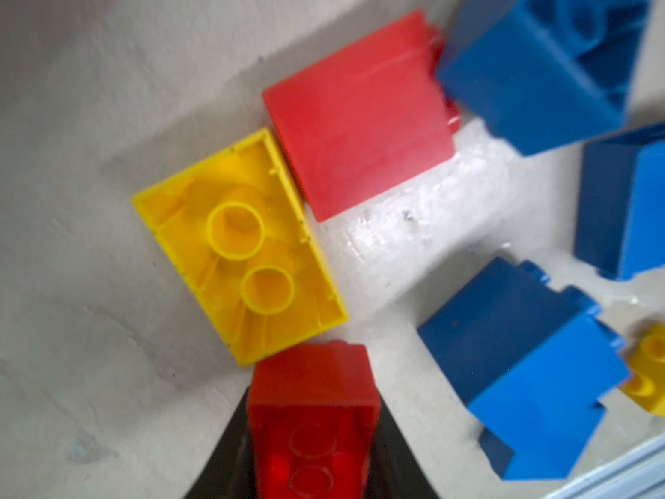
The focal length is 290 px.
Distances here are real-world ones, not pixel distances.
> Now find how far point 93,457 is from point 645,265.
About 20.8 cm apart.
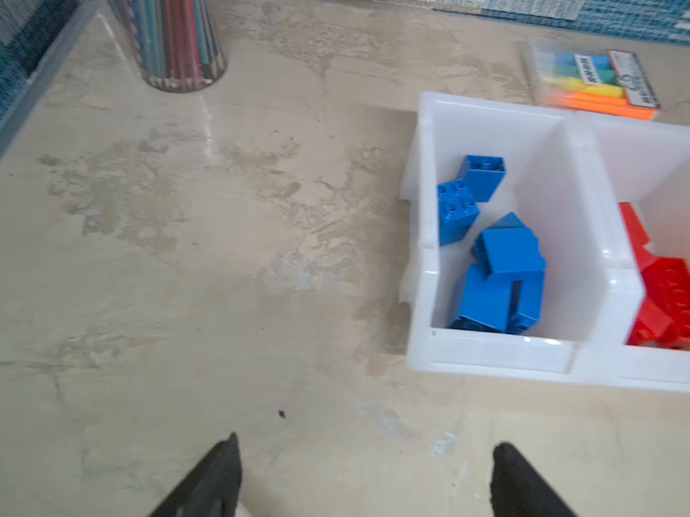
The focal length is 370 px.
> Now find how far point 553,322 is from point 86,267.
About 34.0 cm apart.
